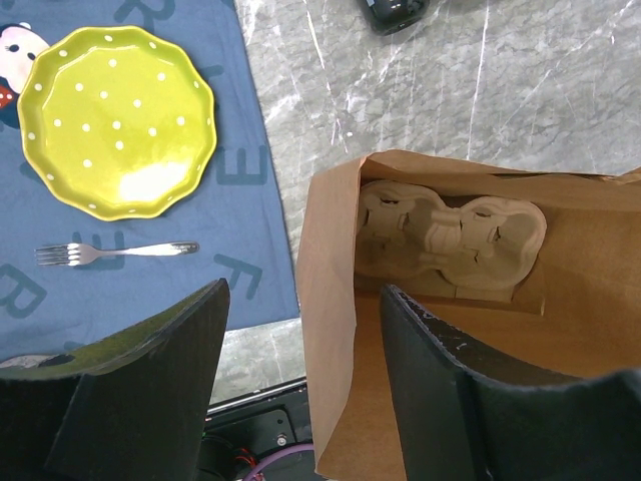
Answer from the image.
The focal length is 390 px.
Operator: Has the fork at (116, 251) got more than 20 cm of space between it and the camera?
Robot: yes
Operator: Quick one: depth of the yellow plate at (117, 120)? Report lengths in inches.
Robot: Roughly 16.1 in from the viewpoint.
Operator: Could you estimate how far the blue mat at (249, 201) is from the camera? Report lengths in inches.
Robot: Somewhere near 17.0 in.
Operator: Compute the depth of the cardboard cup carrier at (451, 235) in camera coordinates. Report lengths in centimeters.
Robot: Close to 41.0 cm.
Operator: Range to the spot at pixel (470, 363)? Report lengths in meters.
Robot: Estimated at 0.076 m.
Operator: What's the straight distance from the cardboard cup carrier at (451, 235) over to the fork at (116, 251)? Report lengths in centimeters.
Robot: Somewhere around 36.0 cm.
